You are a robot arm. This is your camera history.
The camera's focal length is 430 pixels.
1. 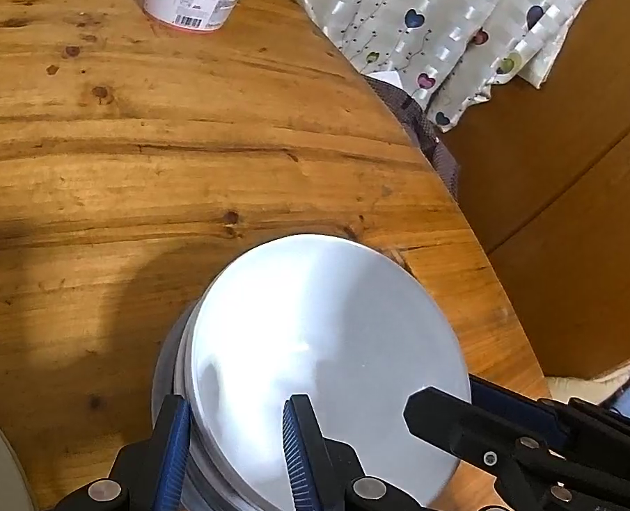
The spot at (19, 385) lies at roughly 14 centimetres from the camera.
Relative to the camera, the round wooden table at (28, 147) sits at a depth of 21 centimetres.
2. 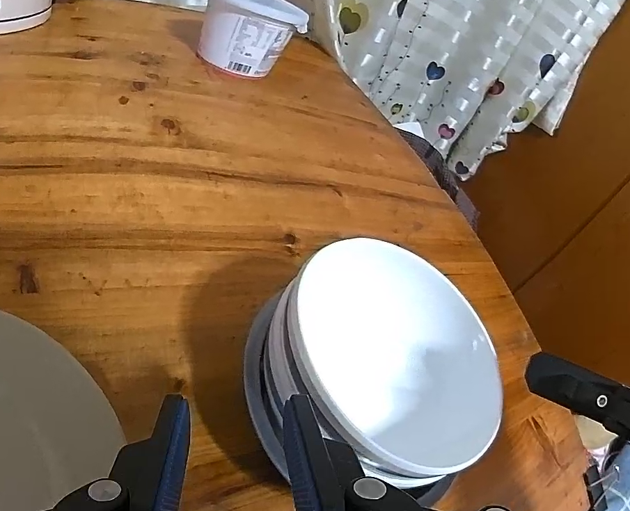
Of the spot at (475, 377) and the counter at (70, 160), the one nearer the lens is the spot at (475, 377).
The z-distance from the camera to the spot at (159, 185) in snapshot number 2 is 27 centimetres.
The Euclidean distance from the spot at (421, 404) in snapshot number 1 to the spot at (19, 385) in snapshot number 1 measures 16 centimetres.
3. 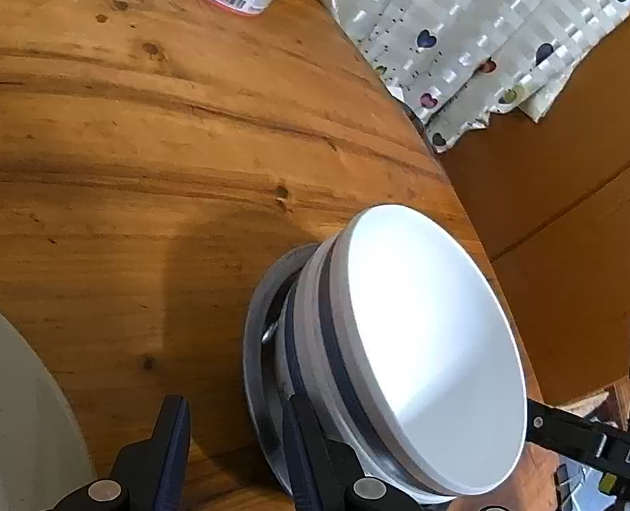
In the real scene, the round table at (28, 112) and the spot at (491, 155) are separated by 105 centimetres, point to point.
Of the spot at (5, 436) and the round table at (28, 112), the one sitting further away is the round table at (28, 112).
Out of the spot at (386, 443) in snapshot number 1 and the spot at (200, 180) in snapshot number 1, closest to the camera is the spot at (386, 443) in snapshot number 1.
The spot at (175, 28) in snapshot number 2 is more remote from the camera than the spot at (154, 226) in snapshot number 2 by 23 centimetres.
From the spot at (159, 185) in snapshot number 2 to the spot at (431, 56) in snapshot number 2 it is 84 centimetres.
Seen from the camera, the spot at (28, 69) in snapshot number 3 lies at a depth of 18 centimetres.
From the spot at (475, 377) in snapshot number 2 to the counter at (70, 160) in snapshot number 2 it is 27 centimetres.
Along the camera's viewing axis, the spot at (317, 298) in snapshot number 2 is 17 centimetres out.
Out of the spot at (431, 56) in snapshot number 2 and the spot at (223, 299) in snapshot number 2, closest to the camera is the spot at (223, 299) in snapshot number 2.
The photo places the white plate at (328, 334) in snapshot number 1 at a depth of 18 centimetres.
